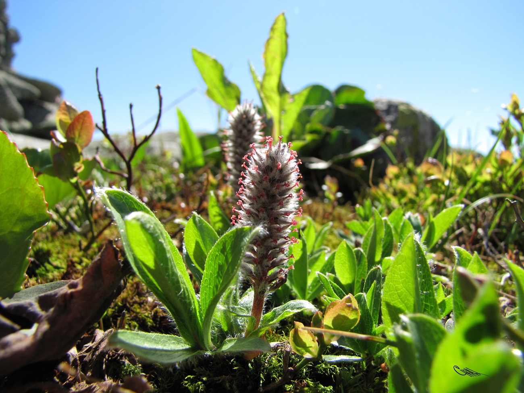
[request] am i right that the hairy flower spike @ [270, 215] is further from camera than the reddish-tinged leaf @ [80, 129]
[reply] no
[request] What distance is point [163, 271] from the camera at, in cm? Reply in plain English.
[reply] I'd say 9.6cm.
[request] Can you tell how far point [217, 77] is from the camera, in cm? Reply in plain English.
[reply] Estimated at 21.5cm.
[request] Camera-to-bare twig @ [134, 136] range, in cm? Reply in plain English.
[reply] Depth: 14.8cm.
